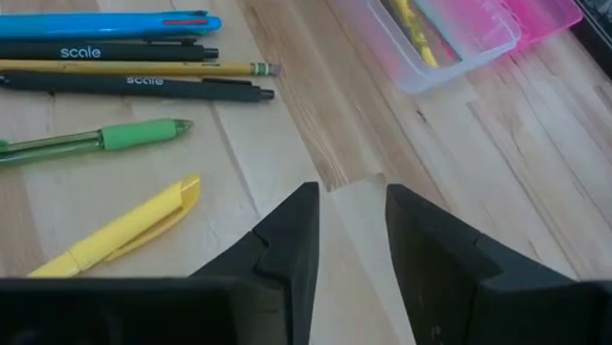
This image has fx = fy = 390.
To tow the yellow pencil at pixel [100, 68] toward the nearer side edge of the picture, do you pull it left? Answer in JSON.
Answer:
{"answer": "yes"}
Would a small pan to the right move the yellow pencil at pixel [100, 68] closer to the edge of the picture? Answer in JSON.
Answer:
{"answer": "yes"}
